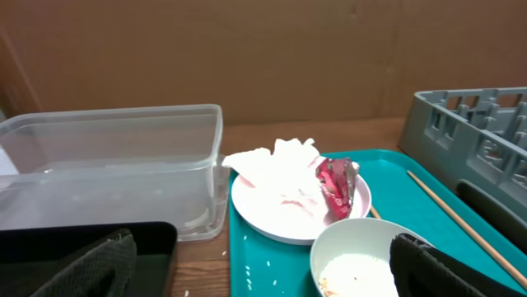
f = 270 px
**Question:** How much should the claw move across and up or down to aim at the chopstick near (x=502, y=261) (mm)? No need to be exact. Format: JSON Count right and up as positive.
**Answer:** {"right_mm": 250, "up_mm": -154}

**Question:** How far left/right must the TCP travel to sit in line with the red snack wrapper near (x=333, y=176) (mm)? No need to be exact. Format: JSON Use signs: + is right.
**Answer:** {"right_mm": 101}

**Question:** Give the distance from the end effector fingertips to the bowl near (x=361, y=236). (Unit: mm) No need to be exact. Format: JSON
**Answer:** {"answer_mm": 220}

